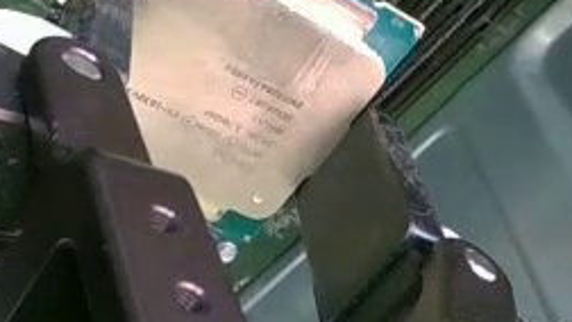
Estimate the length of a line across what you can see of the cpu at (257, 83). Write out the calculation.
Actual span ~ 4.2 cm
Edge pixels: (132, 9), (341, 133)
Span in pixels = sqrt((341 - 132)**2 + (133 - 9)**2) = 243 px
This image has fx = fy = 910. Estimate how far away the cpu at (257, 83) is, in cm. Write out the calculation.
Distance = focal length * actual span / span in pixels = 910 * 4.2 / 243 = 15.7 cm
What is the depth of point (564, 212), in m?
0.222
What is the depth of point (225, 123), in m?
0.151
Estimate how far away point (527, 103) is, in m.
0.257
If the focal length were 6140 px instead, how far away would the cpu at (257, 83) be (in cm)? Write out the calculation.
Distance = focal length * actual span / span in pixels = 6140 * 4.2 / 243 = 106.1 cm
